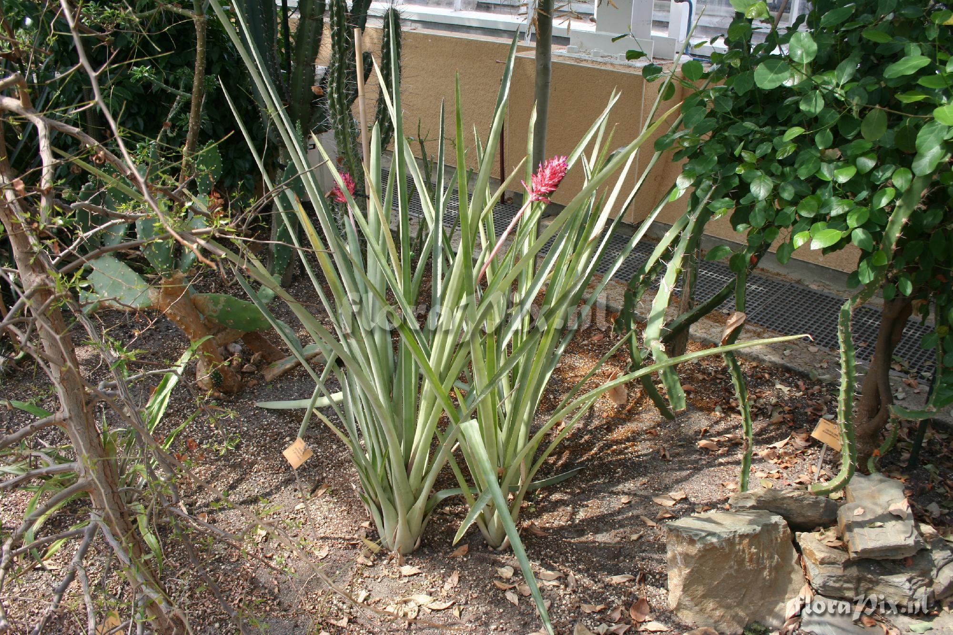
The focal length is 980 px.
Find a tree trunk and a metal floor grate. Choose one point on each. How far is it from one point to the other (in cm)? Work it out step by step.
Tree trunk: at (878, 378), depth ≈ 272.4 cm
Metal floor grate: at (760, 293), depth ≈ 399.7 cm
Difference across the image ≈ 27.3 cm
Depth difference = 399.7 - 272.4 = 127.3 cm
Total distance = √(difference across the image² + depth difference²) = √(27.3² + 127.3²) = 130.2 cm
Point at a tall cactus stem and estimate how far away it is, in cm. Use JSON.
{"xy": [843, 406], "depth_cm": 234.4}
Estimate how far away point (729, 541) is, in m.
2.375
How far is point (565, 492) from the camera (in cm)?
276.1
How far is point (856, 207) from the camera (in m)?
2.266
